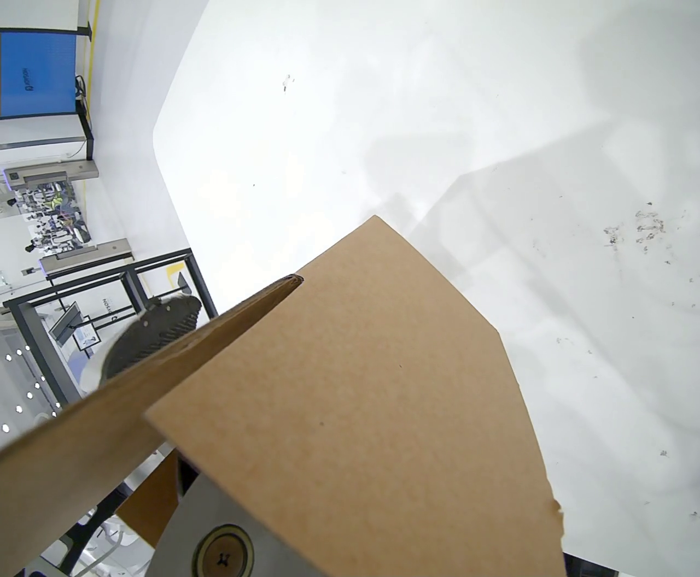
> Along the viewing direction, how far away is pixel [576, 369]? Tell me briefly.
Pixel [576, 369] sits about 15.4 cm away.
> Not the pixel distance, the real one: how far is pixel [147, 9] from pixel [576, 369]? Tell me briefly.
approx 256.9 cm
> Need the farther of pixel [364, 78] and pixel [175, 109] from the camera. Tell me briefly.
I think pixel [175, 109].
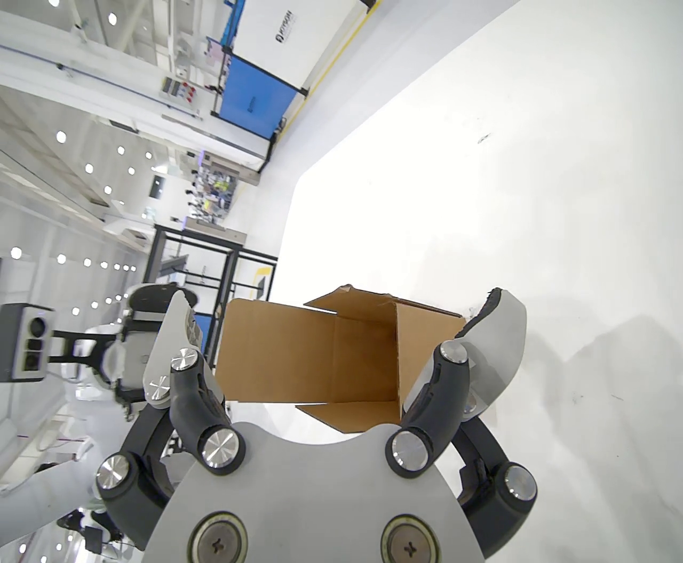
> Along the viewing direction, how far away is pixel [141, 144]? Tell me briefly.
Pixel [141, 144] sits about 452.9 cm away.
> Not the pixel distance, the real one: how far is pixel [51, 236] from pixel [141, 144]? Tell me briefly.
approx 220.0 cm
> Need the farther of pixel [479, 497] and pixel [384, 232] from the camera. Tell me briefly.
I think pixel [384, 232].
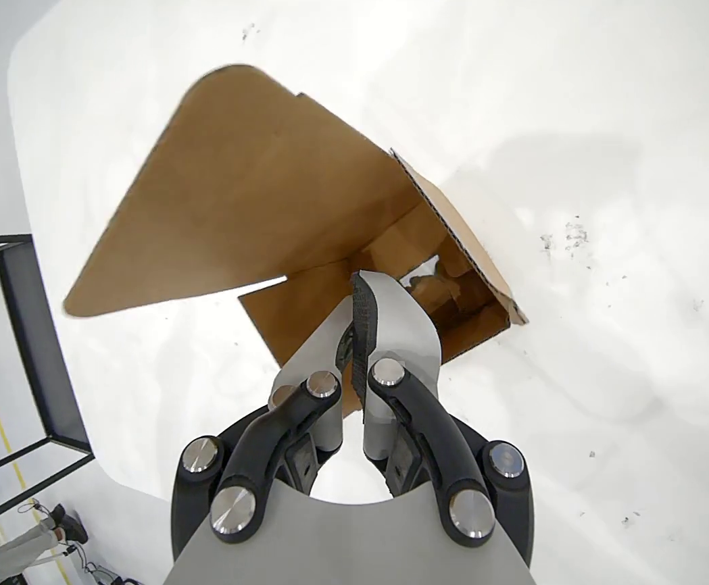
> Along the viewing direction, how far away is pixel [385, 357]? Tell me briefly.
Pixel [385, 357] sits about 9.1 cm away.
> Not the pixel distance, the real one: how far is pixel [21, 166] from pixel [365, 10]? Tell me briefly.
approx 44.6 cm
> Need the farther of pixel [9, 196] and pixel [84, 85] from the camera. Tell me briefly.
I think pixel [9, 196].
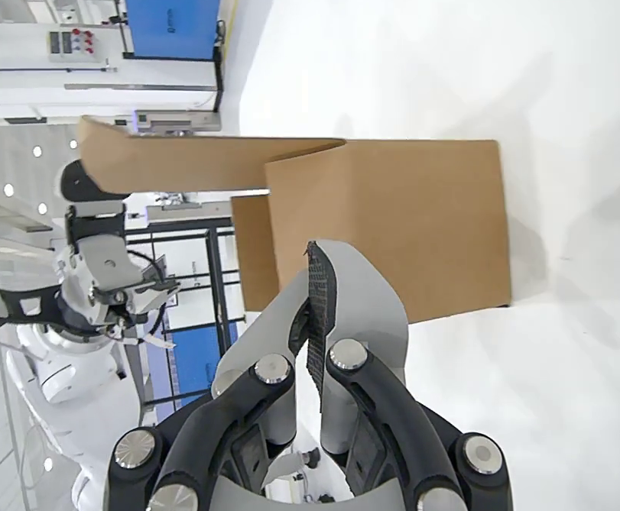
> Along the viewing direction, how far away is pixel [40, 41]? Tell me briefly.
Pixel [40, 41] sits about 356.4 cm away.
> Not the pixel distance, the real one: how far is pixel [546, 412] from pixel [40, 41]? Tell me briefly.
approx 488.7 cm
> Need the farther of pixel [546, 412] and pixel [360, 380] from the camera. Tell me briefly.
I think pixel [546, 412].
